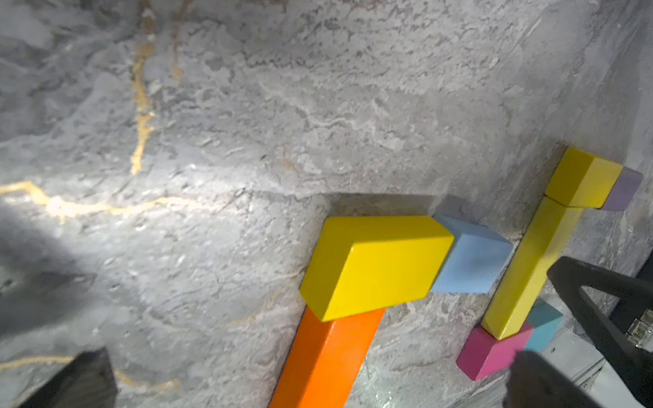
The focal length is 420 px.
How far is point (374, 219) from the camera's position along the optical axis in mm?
158

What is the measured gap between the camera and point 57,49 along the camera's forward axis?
0.07 m

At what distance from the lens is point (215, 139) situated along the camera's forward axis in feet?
0.34

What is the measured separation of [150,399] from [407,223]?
0.340 feet

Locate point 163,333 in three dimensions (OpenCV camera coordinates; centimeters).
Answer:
(-4.8, 3.4, 12.6)

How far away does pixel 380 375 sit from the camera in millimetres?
231

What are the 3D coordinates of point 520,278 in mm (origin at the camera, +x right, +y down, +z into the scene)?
(117, 40, 269)

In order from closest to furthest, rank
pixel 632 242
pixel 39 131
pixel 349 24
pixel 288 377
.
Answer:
pixel 39 131
pixel 349 24
pixel 288 377
pixel 632 242

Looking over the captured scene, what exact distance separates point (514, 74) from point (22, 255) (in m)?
0.18

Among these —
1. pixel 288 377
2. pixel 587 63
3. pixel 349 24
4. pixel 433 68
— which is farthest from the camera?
pixel 587 63

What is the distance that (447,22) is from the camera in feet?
0.44

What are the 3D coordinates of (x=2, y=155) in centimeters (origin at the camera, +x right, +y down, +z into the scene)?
(-6.3, -0.9, 7.8)

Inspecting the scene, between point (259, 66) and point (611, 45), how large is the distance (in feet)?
0.70

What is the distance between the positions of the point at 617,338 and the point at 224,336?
218 mm

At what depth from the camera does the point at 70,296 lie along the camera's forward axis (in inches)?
4.03

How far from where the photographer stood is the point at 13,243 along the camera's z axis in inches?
3.46

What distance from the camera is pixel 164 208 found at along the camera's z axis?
105 millimetres

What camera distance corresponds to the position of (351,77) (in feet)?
0.40

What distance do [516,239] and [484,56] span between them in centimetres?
13.7

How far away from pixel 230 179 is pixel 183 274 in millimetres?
29

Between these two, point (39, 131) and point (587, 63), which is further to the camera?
point (587, 63)

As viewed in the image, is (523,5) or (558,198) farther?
(558,198)

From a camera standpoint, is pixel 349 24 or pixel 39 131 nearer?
pixel 39 131
